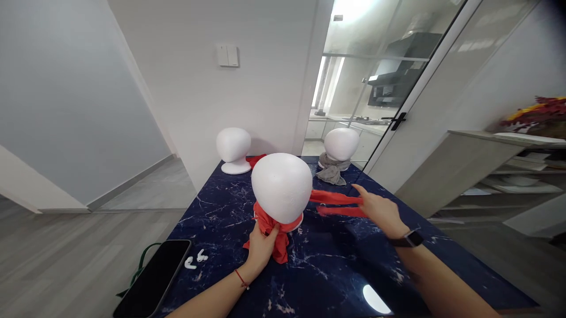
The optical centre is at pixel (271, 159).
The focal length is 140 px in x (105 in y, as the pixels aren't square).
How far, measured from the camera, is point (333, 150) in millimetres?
697

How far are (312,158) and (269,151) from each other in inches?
11.13

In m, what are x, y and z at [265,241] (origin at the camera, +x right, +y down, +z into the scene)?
(-0.014, 0.252, 0.319)

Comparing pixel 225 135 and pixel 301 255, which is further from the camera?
pixel 225 135

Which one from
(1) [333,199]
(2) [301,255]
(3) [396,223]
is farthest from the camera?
(1) [333,199]

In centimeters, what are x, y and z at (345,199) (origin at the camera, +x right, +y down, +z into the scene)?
(21.8, 15.8, 40.5)

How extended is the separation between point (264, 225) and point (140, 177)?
249.2 cm

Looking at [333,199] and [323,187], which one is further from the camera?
[323,187]

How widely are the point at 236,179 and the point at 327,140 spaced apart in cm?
53.6

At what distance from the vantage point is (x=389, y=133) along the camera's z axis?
1.148m

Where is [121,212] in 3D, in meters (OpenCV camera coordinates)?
(-1.433, 0.677, 1.307)

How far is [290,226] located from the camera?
1.224 feet

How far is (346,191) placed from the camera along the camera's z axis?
597mm

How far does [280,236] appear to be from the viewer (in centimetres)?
35.8

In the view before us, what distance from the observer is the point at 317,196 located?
441 millimetres

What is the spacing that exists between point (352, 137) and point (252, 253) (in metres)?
0.704

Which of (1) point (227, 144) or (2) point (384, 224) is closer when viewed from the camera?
(2) point (384, 224)

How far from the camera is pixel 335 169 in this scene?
681mm

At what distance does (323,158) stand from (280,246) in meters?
0.566

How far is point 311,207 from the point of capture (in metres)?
0.499

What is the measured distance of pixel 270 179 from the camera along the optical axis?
1.002 ft

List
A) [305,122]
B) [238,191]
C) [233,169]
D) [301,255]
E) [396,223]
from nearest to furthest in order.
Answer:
[396,223]
[301,255]
[238,191]
[233,169]
[305,122]

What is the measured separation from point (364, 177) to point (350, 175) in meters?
0.069
